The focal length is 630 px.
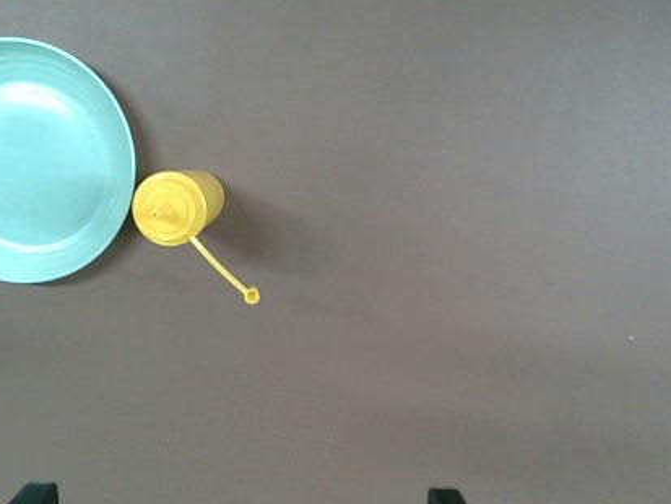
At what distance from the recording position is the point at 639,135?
0.547m

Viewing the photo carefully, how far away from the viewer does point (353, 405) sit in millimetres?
568

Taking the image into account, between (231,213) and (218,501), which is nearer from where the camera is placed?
(231,213)

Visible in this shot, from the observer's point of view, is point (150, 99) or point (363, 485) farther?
point (363, 485)

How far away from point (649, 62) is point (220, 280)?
401 millimetres

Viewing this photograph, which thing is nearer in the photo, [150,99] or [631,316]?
[150,99]

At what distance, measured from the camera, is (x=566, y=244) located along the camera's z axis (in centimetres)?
55.7

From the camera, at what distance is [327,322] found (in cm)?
55.6

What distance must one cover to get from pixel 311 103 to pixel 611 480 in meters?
0.438

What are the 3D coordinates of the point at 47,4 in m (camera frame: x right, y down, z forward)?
(-0.238, -0.205, 0.507)

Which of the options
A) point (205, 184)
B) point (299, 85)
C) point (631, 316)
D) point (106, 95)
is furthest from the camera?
point (631, 316)

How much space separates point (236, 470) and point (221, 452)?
0.022 m

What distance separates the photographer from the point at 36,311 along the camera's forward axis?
1.780 ft

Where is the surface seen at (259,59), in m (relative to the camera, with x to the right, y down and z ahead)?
(-0.064, -0.159, 0.522)

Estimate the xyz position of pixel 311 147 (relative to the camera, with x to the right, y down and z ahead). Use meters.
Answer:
(-0.021, -0.088, 0.534)

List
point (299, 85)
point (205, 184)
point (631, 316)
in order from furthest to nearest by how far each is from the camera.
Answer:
point (631, 316), point (299, 85), point (205, 184)

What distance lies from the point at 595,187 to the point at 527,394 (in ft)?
0.623

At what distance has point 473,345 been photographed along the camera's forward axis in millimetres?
565

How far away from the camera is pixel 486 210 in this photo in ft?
1.802

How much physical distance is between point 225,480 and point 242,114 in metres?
0.332

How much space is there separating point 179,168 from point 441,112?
0.738ft

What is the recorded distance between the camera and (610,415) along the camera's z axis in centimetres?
58.1

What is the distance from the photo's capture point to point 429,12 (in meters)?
0.524
